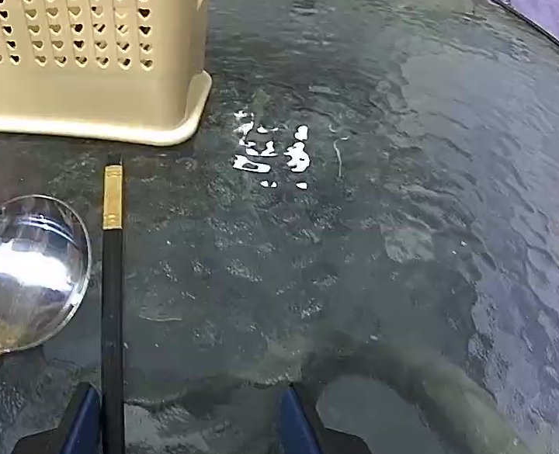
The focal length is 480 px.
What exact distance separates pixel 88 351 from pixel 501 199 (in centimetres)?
18.8

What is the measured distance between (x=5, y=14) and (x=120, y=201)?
0.091 m

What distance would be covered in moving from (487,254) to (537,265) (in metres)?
0.027

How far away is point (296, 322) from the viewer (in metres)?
0.149

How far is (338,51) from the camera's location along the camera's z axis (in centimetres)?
28.3

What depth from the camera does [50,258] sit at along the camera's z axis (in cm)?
12.5

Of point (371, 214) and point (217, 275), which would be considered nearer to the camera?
point (217, 275)

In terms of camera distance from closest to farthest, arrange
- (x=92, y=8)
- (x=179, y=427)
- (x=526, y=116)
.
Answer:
(x=179, y=427) < (x=92, y=8) < (x=526, y=116)

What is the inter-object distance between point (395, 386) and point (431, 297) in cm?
3.9

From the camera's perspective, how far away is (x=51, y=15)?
0.152 metres

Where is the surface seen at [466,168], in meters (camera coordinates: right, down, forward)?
(0.093, -0.030, 0.221)

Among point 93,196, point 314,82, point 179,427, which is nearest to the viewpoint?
point 179,427

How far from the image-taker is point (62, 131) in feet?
0.628

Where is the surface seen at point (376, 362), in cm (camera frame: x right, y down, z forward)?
(3.2, 4.2, 14.4)

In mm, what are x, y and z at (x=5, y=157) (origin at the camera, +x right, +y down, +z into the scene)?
(-118, -33, 183)

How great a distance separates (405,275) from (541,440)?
0.078 m

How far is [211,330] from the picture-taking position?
0.468 feet

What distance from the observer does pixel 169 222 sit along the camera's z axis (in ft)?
0.557

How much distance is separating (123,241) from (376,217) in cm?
9.7

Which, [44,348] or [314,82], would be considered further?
[314,82]

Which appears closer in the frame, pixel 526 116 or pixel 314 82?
pixel 314 82

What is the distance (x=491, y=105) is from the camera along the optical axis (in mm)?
272

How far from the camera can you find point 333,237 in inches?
6.94
